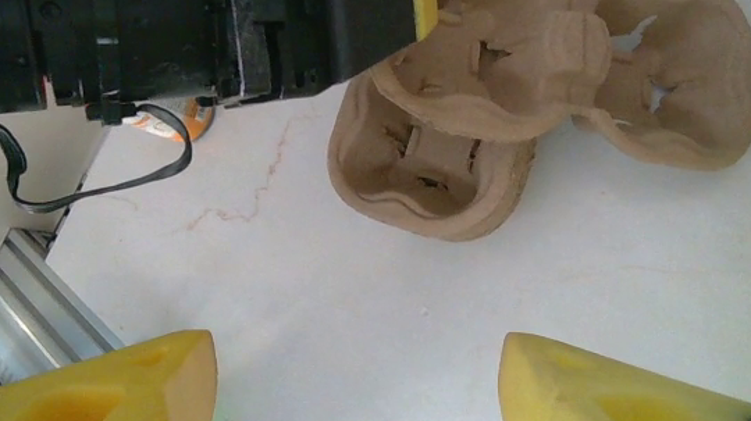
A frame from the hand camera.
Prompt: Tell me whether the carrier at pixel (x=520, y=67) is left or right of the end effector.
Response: right

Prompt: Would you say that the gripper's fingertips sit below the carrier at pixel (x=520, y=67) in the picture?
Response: yes

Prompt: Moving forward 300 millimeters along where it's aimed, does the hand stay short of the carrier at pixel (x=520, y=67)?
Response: no

